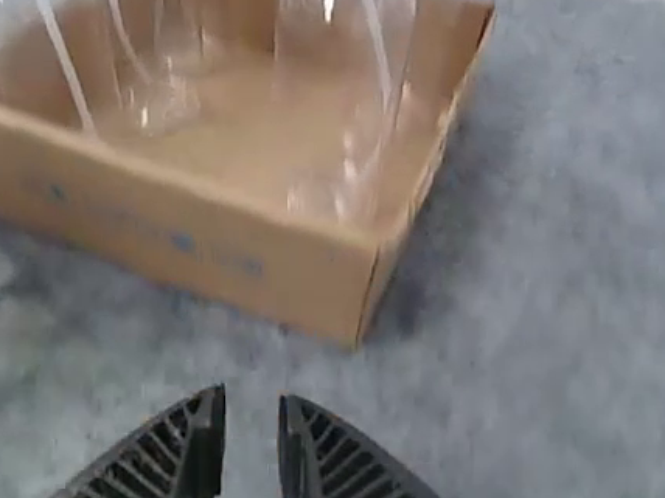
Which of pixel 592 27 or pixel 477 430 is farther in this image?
pixel 592 27

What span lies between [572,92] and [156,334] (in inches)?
9.00

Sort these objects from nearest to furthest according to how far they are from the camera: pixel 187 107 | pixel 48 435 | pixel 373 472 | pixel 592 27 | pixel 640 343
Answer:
pixel 373 472
pixel 48 435
pixel 640 343
pixel 187 107
pixel 592 27

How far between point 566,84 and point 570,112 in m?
0.02

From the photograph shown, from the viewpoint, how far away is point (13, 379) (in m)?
0.21

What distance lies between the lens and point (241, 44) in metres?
0.34

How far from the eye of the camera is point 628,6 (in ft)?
1.32

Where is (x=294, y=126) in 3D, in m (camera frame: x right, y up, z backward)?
(-0.017, 0.053, -0.306)

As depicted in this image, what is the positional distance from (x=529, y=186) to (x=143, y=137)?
16.1cm

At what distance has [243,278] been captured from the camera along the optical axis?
22.1cm

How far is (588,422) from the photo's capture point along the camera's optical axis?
0.22 m

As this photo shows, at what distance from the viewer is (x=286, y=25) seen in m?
0.32

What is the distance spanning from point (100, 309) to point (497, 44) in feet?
0.80

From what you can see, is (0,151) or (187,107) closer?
(0,151)

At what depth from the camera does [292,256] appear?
0.20m

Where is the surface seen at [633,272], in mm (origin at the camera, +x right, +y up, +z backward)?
(111, -9, -265)

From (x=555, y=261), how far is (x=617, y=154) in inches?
2.98

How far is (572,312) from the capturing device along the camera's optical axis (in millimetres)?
250

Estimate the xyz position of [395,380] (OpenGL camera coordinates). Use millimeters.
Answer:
(20, -43, -226)

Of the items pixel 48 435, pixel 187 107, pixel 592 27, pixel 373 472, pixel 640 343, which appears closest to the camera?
pixel 373 472

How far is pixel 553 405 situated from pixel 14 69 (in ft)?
0.73

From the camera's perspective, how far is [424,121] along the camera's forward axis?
1.032 feet

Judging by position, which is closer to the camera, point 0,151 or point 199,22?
point 0,151
